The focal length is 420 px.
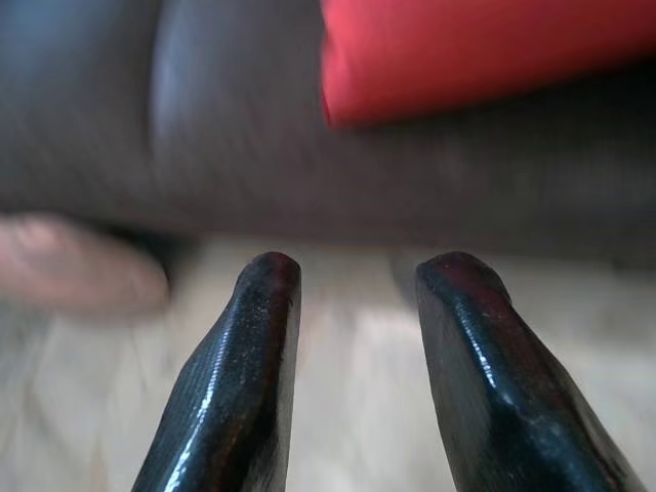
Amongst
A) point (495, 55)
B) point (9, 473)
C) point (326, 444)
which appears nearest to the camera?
point (495, 55)

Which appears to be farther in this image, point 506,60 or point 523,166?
point 523,166

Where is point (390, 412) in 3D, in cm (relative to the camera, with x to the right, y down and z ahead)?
(9.3, 27.3, 67.4)

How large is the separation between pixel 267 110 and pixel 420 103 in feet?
0.545

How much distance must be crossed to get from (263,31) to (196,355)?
0.404m

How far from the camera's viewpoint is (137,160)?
49.6 centimetres

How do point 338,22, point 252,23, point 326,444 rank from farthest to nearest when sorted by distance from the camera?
point 326,444, point 252,23, point 338,22

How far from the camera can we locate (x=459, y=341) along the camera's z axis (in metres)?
0.068

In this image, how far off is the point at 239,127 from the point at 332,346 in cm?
46.5

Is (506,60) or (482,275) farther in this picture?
(506,60)

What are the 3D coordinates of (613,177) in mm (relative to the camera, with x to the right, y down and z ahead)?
(205, -49, 301)

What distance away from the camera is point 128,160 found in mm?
501

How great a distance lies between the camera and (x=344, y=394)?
2.338 ft

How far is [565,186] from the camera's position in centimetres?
31.7

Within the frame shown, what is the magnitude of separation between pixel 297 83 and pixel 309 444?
584mm

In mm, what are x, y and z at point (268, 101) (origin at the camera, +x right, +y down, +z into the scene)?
(-61, -136, 395)

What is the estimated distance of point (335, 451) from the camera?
68.2cm

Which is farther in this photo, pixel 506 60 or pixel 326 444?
pixel 326 444

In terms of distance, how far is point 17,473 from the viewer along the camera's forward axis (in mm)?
916

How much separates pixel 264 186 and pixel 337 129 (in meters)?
0.109

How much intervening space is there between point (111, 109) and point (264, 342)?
0.526m

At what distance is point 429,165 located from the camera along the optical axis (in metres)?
0.352

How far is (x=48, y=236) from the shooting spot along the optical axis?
0.661m
